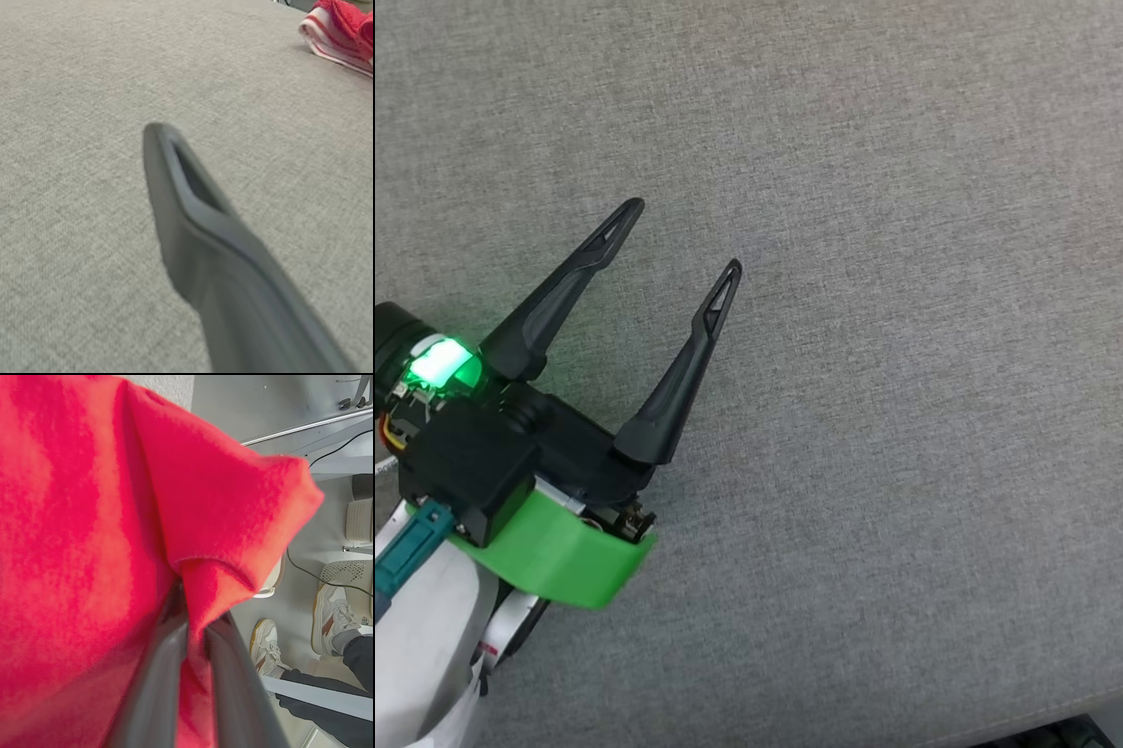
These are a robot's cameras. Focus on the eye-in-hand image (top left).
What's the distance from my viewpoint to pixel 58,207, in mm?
190 mm
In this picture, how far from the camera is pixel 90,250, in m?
0.178 m
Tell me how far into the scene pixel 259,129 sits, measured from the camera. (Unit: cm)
29.6 cm
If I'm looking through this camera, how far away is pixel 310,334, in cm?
7.4 cm
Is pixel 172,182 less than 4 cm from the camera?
nope
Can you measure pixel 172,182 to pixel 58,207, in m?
0.106 m
